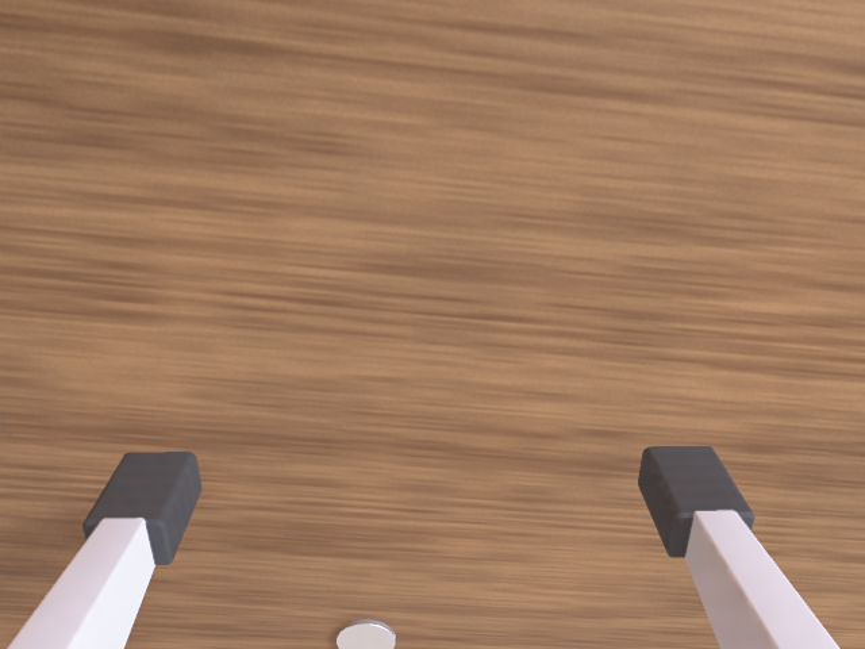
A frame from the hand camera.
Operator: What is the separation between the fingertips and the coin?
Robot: 147 mm.
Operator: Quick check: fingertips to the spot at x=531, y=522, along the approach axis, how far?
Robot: 71 mm.
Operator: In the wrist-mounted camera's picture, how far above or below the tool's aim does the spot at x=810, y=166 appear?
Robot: Up: 32 mm.
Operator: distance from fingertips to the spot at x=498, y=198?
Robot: 68 mm.
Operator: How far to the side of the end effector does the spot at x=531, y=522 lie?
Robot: Right: 32 mm.
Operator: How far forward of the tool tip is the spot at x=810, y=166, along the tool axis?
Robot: 60 mm.
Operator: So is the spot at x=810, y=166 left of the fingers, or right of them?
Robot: Right.
